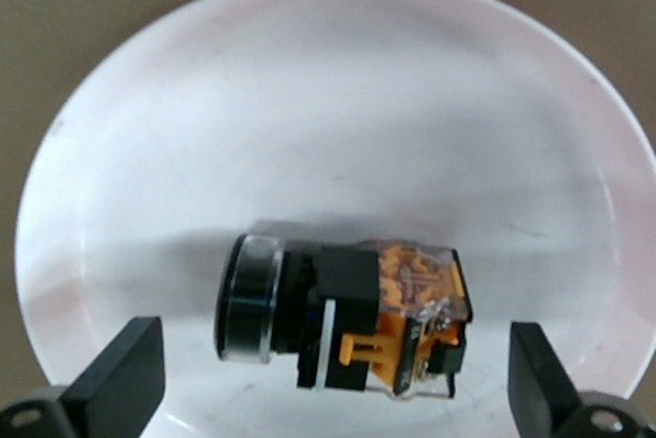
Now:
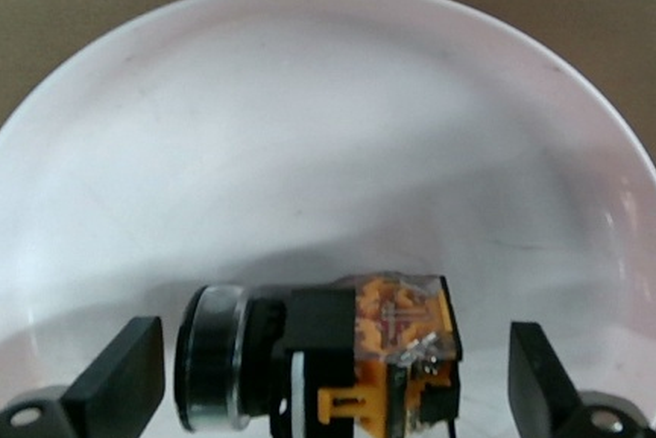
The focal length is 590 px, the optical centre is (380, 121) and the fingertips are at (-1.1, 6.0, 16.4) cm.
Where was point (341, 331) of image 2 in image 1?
[367, 286]
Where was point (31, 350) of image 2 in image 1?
[82, 281]
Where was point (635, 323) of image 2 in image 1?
[622, 306]
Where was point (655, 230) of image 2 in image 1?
[651, 223]
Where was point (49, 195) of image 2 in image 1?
[119, 135]
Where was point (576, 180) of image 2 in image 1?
[585, 170]
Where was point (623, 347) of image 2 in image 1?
[608, 328]
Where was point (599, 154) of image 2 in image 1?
[609, 149]
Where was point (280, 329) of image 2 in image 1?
[312, 278]
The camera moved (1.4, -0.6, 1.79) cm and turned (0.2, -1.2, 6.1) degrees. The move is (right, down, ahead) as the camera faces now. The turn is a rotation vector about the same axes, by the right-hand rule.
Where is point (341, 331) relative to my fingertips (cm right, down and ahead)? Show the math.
Match in image 1: (367, 286)
Lens distortion: small
Corrected for the turn = (367, 286) rotated by (-0.2, 1.2, -6.1) degrees = (397, 288)
Parallax in x = 397 − 341 = 56 px
Pixels from centre = 397 − 380 = 17 px
Depth = (focal length × move right − pixels from centre × move ahead) / parallax = (590 × 1.4 − 17 × 1.79) / 56 = (826 − 30.43) / 56 = 795.57 / 56 = 14.2 cm
Right of the camera = (x − centre x) × depth / focal length = (341 − 380) × 14.2 / 590 = -0.9 cm
Down from the camera = (y − centre y) × depth / focal length = (331 − 121) × 14.2 / 590 = 5.1 cm
Offset = (right, down, depth) − fingertips = (-0.9, 5.1, 14.2) − (-1.1, 6.0, 16.4) = (0.2, -0.9, -2.2) cm
Is that point where the fingertips would close? maybe
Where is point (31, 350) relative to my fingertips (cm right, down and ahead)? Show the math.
Match in image 1: (82, 281)
Lens distortion: small
Corrected for the turn = (82, 281) rotated by (-0.2, 1.2, -6.1) degrees = (116, 311)
Parallax in x = 116 − 31 = 85 px
Pixels from centre = 116 − 380 = -264 px
Depth = (focal length × move right − pixels from centre × move ahead) / parallax = (590 × 1.4 − (-264) × 1.79) / 85 = (826 − (-472.56)) / 85 = 1298.56 / 85 = 15.3 cm
Right of the camera ≈ -9.2 cm
Down from the camera ≈ 6.0 cm
Offset = (right, down, depth) − fingertips = (-9.2, 6.0, 15.3) − (-1.1, 6.0, 16.4) = (-8.1, 0.0, -1.1) cm
Is that point where the fingertips would close? no
